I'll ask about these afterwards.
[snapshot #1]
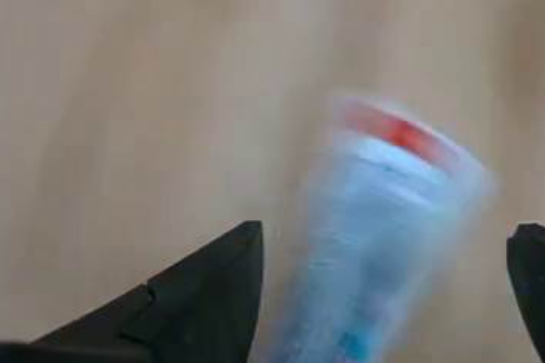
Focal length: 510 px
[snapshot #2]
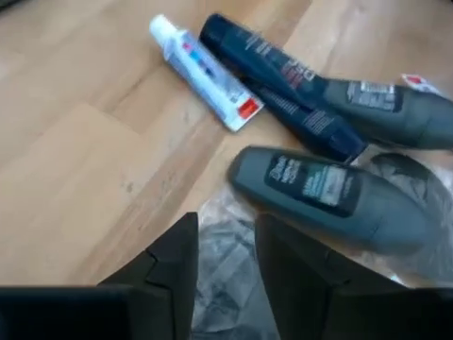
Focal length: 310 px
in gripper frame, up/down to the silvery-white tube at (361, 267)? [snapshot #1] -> Down 0.8 cm
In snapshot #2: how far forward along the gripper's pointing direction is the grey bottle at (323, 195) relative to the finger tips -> 5.5 cm
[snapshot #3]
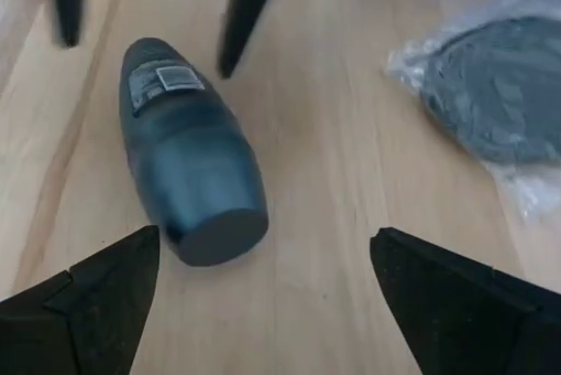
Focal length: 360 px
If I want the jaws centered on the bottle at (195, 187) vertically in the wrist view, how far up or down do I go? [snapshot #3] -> Up 1.6 cm
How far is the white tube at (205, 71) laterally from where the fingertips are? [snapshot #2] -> Left 0.4 cm
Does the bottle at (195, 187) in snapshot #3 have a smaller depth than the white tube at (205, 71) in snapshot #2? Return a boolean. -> True
